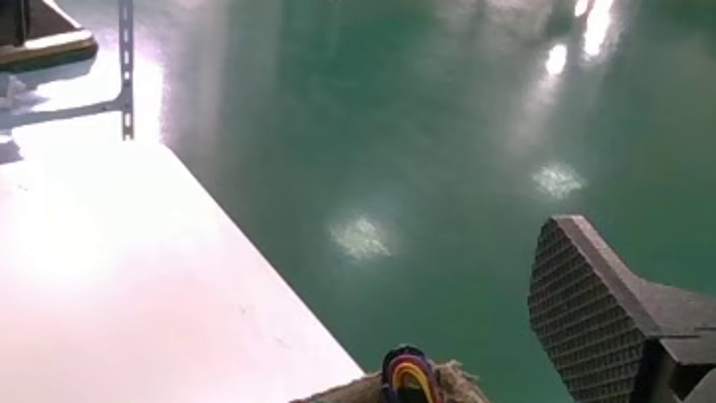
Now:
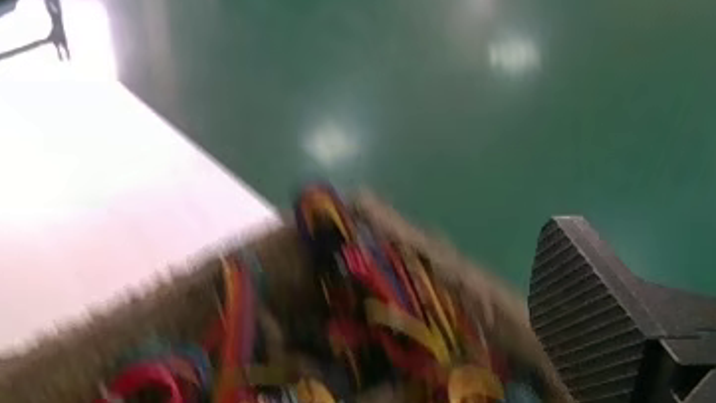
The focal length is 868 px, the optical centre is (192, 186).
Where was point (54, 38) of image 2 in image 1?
[121, 104]
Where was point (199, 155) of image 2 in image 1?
[258, 257]
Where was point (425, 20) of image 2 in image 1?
[479, 139]
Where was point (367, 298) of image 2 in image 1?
out of view
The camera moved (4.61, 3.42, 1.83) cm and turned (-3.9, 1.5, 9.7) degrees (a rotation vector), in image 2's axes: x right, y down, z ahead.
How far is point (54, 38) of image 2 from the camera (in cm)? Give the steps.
In image 1: (121, 104)
Lens distortion: small
Without the rotation = (121, 104) rotated by (3.9, -1.5, -9.7) degrees = (79, 59)
Parallax in x = 79 - 54 = 25 px
Pixels from centre = 79 - 192 = -113 px
Depth = (focal length * move right - pixels from centre * move ahead) / parallax = (868 * 4.61 - (-113) * 1.83) / 25 = (4001.48 - (-206.79)) / 25 = 4208.27 / 25 = 168.3 cm
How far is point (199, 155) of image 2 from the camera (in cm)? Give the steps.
In image 1: (258, 257)
Lens distortion: small
Without the rotation = (258, 257) rotated by (3.9, -1.5, -9.7) degrees = (241, 188)
Parallax in x = 241 - 199 = 42 px
Pixels from centre = 241 - 192 = 49 px
Depth = (focal length * move right - pixels from centre * move ahead) / parallax = (868 * 4.61 - 49 * 1.83) / 42 = (4001.48 - 89.67) / 42 = 3911.81 / 42 = 93.1 cm
